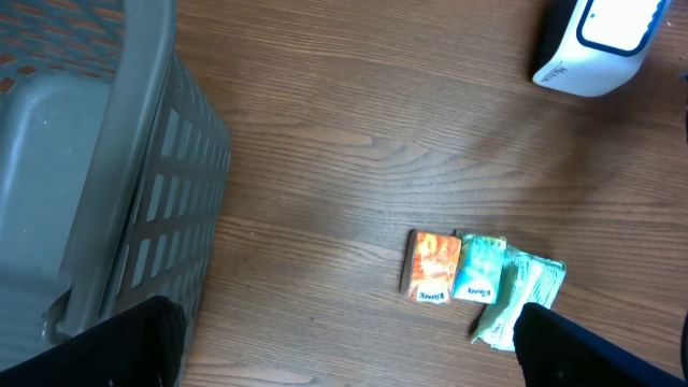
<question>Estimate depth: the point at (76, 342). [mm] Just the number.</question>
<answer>66</answer>
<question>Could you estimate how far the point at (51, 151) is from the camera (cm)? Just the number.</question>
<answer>36.4</answer>
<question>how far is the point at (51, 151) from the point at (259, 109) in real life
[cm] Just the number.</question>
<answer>22.1</answer>
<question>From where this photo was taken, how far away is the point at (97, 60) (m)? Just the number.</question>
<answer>0.322</answer>
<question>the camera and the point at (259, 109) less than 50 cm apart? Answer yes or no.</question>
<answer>yes</answer>
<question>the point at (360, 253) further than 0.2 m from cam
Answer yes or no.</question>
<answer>yes</answer>
